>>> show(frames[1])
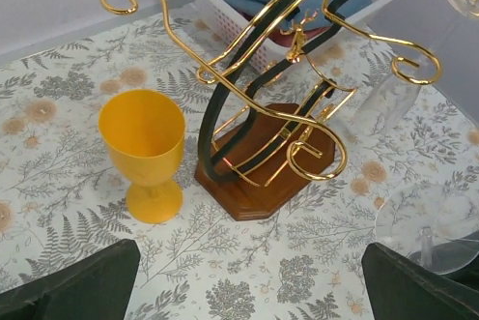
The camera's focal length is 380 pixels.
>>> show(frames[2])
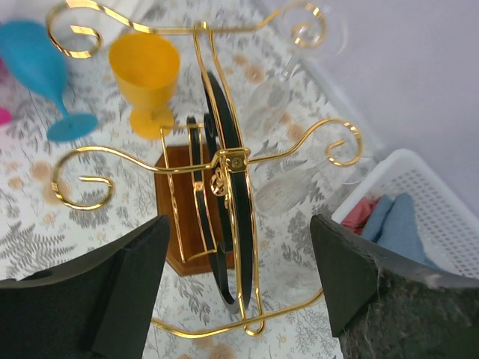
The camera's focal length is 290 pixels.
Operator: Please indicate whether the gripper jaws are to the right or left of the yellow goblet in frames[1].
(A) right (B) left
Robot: (A) right
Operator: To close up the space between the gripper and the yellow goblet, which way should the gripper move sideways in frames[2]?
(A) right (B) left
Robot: (B) left
